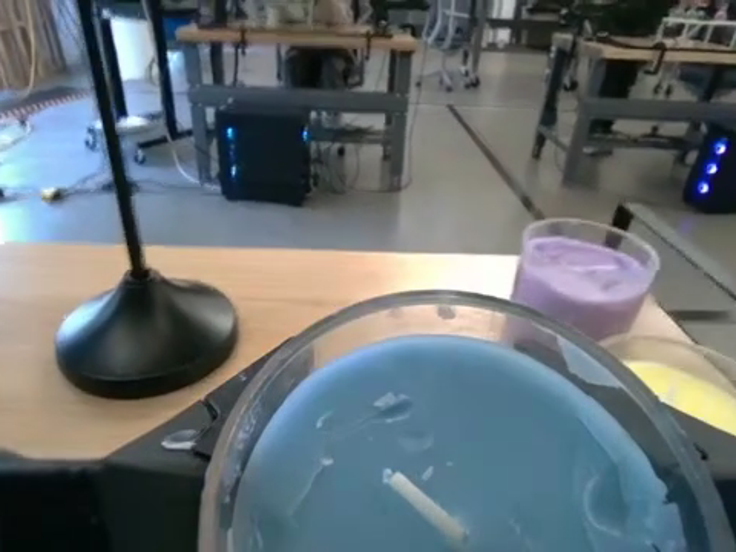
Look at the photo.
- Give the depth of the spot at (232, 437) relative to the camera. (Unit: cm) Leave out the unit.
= 6.3
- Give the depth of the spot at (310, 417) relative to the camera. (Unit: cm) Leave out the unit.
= 6.8
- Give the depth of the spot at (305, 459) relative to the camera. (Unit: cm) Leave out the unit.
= 6.5
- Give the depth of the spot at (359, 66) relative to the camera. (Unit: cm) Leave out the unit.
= 286.7
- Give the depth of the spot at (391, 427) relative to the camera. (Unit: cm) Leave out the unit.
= 6.8
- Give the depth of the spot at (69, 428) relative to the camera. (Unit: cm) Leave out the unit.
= 15.5
